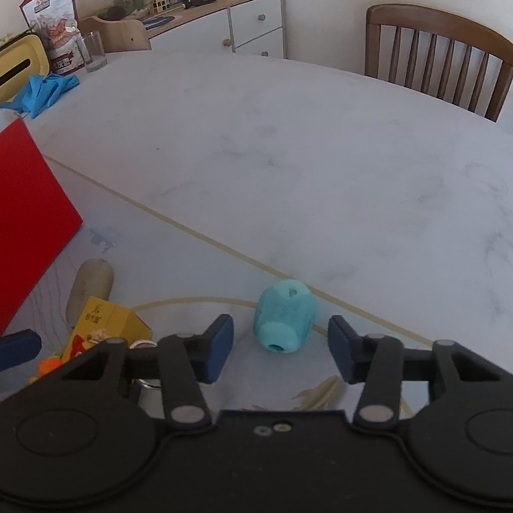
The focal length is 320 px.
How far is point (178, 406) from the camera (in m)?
0.06
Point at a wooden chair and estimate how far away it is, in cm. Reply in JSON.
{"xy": [447, 64], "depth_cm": 73.2}
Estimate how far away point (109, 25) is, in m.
0.51
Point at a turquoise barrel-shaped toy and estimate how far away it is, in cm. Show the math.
Location: (286, 316)
Edges: (257, 305), (313, 326)
Size in pixels = √((313 - 257)² + (326 - 305)²) = 60 px
Real size ≈ 3.1 cm
Distance from the camera = focal length · real size / size in pixels = 320 · 3.1 / 60 = 16.5 cm
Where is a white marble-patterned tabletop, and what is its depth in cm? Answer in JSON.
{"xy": [333, 178], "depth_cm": 24.1}
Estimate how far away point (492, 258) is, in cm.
19.1
